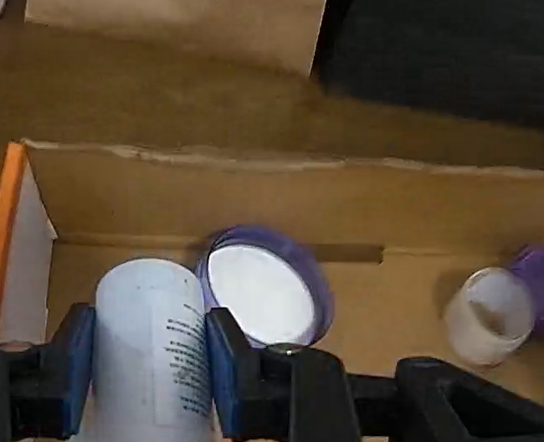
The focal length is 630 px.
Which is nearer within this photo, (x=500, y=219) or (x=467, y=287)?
(x=467, y=287)

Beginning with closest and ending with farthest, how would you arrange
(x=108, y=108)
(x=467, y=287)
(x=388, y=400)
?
(x=388, y=400) < (x=467, y=287) < (x=108, y=108)

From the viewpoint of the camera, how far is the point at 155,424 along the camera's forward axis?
11.7 cm

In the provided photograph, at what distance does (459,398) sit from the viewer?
97 millimetres

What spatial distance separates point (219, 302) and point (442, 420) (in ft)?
0.69

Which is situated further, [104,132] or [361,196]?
[104,132]

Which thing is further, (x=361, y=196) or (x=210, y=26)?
(x=210, y=26)

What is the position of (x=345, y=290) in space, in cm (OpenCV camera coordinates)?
(3.9, 3.6, 32.5)

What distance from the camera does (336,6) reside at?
402 mm

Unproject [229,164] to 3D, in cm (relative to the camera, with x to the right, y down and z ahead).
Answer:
(-1.9, -2.5, 27.7)

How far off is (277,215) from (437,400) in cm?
22.1

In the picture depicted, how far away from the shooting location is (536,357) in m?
0.33

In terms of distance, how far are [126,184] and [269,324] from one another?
93 millimetres

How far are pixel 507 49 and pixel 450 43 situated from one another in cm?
4.5

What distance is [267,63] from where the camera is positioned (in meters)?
0.43

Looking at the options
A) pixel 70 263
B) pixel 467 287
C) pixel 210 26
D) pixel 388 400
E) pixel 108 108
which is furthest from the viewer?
pixel 210 26

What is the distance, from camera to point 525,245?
366mm

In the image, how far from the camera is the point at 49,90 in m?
0.37

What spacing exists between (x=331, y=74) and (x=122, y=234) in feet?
0.64

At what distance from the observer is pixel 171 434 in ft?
0.38

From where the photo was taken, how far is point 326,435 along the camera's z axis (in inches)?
3.19

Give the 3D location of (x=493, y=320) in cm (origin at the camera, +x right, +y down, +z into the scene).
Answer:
(12.0, 5.4, 32.0)

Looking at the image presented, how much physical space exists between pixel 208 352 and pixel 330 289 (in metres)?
0.19
